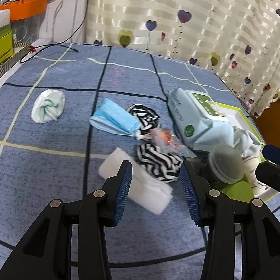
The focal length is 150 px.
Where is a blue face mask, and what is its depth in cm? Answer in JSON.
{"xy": [113, 119], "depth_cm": 24.2}
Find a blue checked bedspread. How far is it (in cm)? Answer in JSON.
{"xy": [33, 170], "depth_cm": 15.7}
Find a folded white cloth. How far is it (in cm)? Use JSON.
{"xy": [136, 182], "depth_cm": 18.7}
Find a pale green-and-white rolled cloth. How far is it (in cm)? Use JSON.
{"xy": [48, 106], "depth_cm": 19.6}
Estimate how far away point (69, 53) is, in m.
0.396
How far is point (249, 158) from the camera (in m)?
0.263
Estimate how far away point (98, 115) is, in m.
0.248
